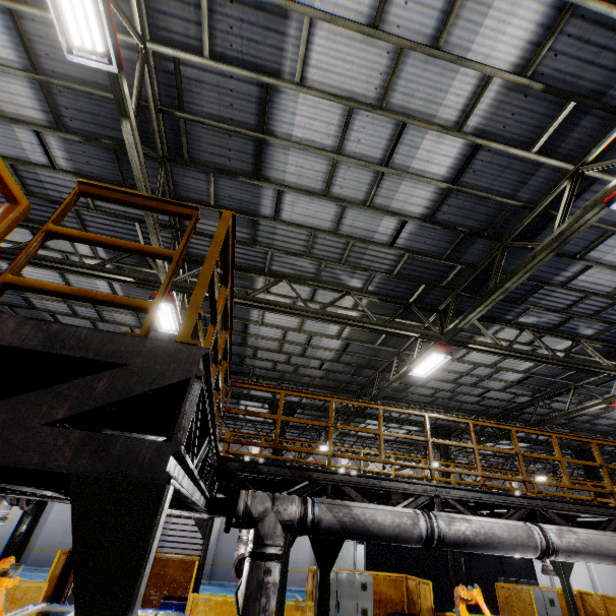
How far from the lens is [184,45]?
500 cm

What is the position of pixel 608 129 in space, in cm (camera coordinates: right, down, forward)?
(500, -297, 532)

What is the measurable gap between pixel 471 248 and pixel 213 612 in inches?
502

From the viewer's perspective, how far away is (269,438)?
31.3 feet

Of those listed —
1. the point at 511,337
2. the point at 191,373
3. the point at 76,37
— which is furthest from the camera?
the point at 511,337

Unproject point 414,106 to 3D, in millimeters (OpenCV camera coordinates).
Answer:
(1766, -3345, 5356)

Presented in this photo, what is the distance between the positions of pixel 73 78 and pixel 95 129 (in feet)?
2.78

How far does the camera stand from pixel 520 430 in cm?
690

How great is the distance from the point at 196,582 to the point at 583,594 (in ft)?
52.6

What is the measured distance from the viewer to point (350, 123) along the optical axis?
5681mm

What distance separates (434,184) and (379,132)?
1.54 m

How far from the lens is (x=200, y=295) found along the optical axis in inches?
93.4

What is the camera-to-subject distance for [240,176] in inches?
263

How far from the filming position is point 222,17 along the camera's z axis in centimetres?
468

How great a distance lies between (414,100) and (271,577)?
24.2 feet

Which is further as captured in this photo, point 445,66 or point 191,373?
point 445,66

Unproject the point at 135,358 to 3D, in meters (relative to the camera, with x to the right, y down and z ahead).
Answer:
(-1.06, 0.31, 2.03)

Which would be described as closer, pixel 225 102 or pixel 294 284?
pixel 225 102

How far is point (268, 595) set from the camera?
421 centimetres

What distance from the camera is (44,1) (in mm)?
4743

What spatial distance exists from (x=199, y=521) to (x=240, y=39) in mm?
13405

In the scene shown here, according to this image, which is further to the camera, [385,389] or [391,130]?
[385,389]

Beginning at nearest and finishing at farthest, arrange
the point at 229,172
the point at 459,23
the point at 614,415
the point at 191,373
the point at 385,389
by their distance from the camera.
the point at 191,373
the point at 459,23
the point at 229,172
the point at 385,389
the point at 614,415
